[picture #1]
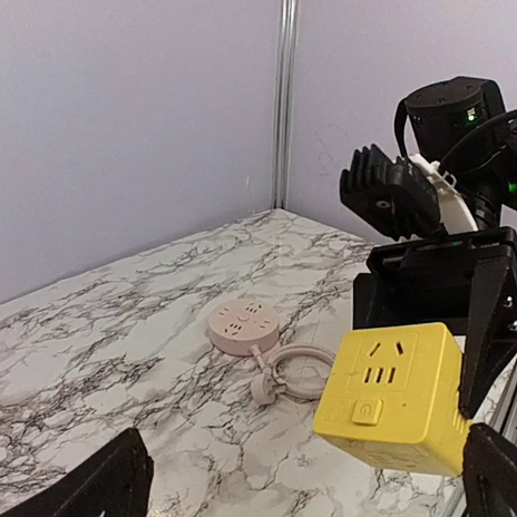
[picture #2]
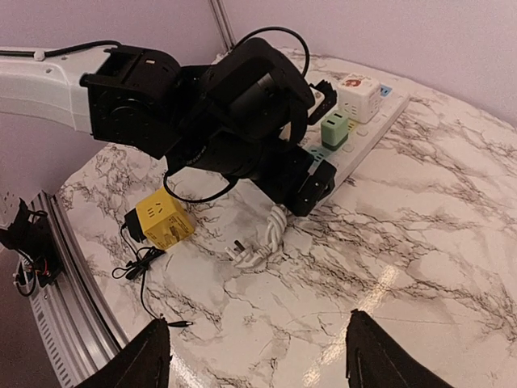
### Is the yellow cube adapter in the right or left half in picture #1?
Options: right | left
right

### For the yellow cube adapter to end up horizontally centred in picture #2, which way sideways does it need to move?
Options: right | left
right

